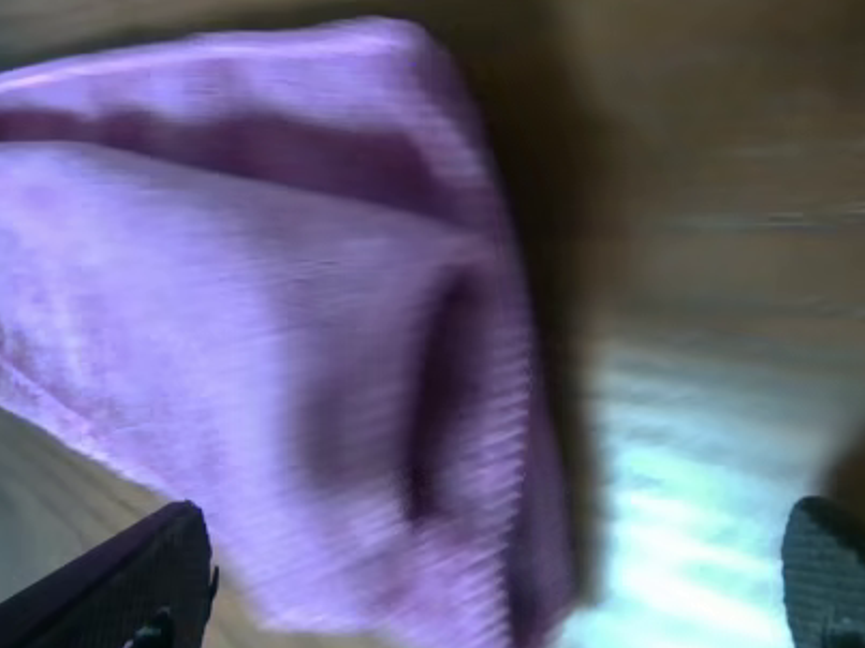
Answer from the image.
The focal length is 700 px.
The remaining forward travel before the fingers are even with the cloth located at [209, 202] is 6.5 centimetres.
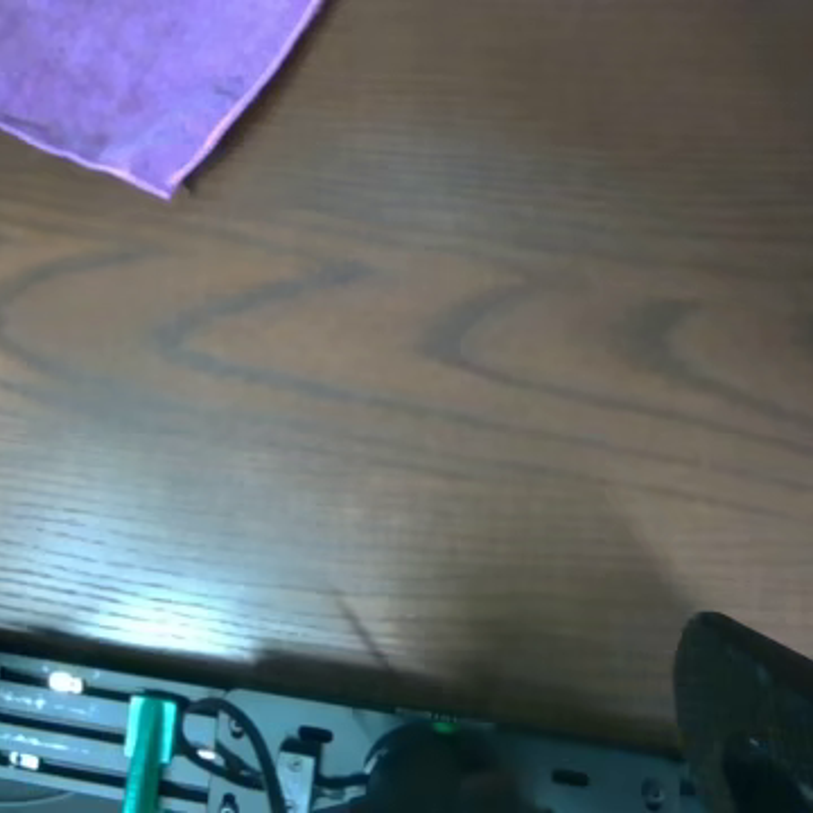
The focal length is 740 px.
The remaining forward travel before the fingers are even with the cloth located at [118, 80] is 34.6 centimetres.
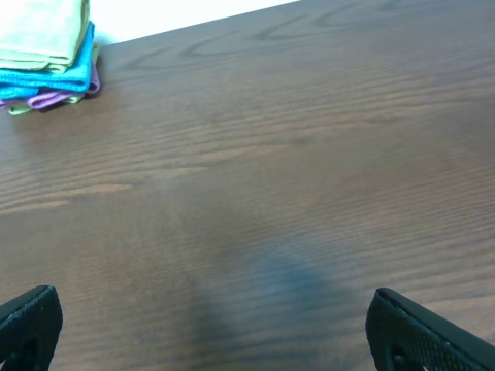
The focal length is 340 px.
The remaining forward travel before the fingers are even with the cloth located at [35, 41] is 34.5 centimetres.
